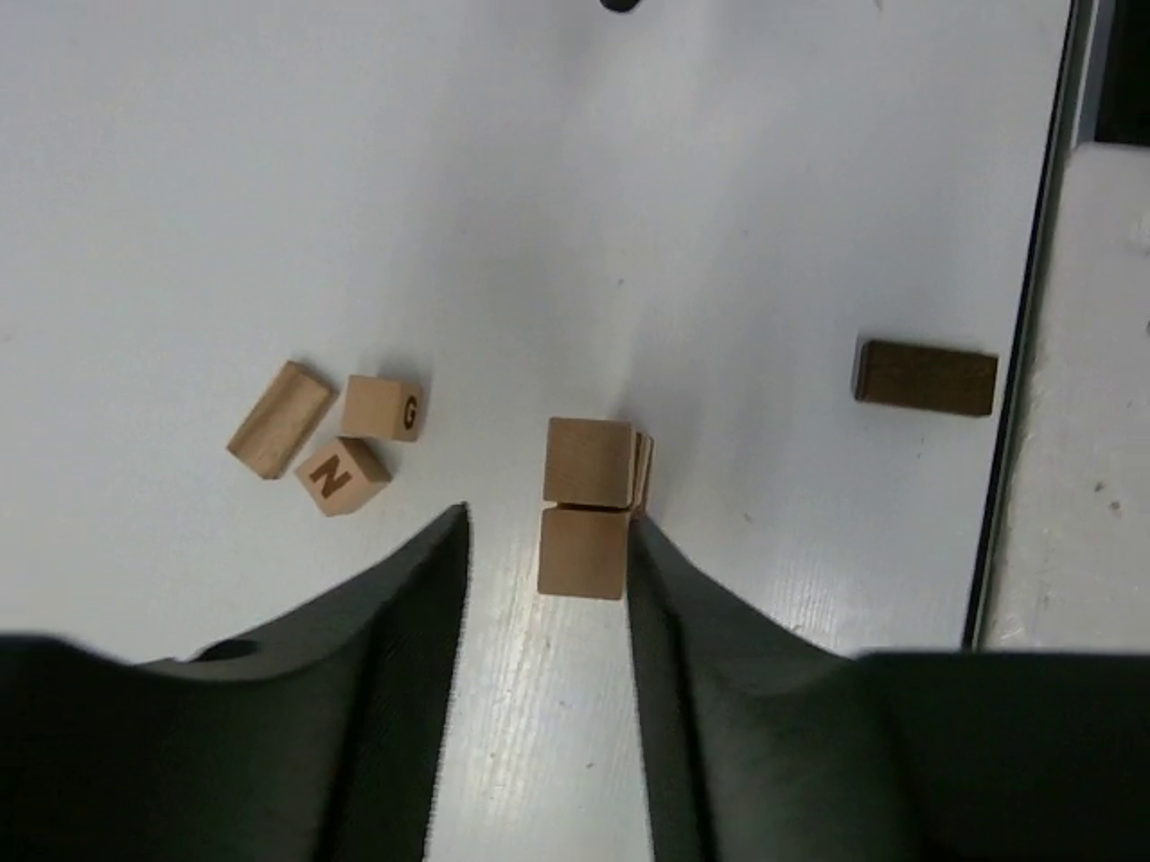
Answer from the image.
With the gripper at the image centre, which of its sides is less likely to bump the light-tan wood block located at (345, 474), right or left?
right
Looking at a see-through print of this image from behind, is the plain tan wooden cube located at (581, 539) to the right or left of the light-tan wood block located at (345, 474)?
left
